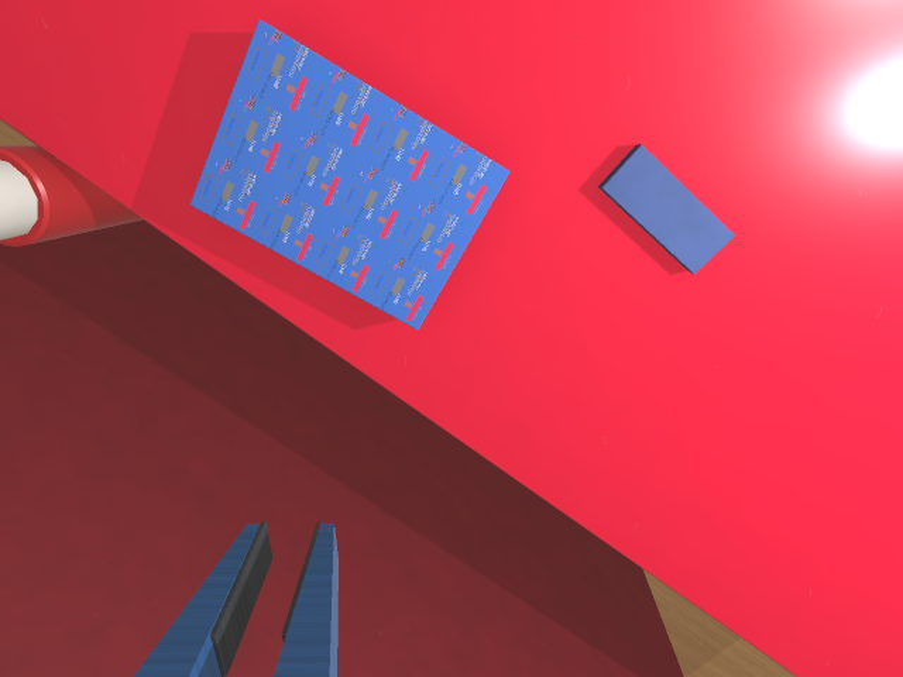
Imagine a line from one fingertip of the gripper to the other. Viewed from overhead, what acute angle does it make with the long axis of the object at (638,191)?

40°

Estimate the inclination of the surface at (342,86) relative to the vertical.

90°

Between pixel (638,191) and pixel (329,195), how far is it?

26 centimeters

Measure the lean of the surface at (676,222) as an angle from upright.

90°

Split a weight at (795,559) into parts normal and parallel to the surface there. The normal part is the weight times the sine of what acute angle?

90°

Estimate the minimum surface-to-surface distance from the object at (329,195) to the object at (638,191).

8 centimeters

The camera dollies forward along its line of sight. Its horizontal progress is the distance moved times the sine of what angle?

20°

